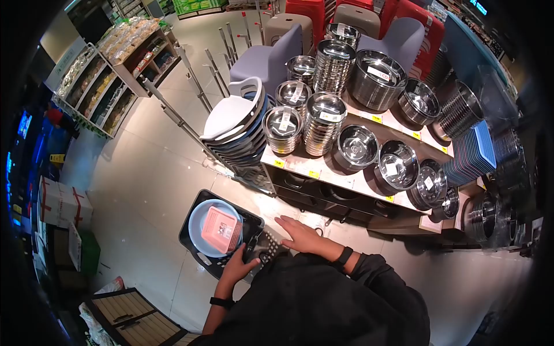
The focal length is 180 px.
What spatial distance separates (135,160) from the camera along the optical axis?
1.839 meters

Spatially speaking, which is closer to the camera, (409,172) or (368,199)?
(409,172)

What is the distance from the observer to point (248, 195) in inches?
55.42

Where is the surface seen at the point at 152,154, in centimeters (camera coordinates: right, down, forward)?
(-176.8, -22.8, 204.3)

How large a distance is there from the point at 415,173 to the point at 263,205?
1108 mm

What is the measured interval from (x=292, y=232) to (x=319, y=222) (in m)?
0.905

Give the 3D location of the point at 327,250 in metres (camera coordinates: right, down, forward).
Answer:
(0.133, 0.212, 0.424)

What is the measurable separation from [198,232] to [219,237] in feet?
0.428

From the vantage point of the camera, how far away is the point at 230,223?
0.890 meters

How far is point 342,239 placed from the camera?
3.884 feet

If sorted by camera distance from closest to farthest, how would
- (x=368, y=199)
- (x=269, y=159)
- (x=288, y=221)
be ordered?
(x=288, y=221) → (x=269, y=159) → (x=368, y=199)

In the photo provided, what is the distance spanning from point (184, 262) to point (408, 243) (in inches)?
76.90

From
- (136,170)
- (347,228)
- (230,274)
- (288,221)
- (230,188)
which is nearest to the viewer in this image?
(230,274)

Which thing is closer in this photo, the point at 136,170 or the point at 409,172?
the point at 409,172

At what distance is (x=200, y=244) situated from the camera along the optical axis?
84.9 centimetres

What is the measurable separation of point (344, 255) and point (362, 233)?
100.9 cm

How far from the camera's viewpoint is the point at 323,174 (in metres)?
0.641

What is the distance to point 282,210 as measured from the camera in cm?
137.9

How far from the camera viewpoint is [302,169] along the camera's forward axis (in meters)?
0.651

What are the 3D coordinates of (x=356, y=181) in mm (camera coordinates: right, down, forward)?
(297, 40, 623)

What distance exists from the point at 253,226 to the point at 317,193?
1.831ft

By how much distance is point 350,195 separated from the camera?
839 mm

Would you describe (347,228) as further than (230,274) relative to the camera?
Yes
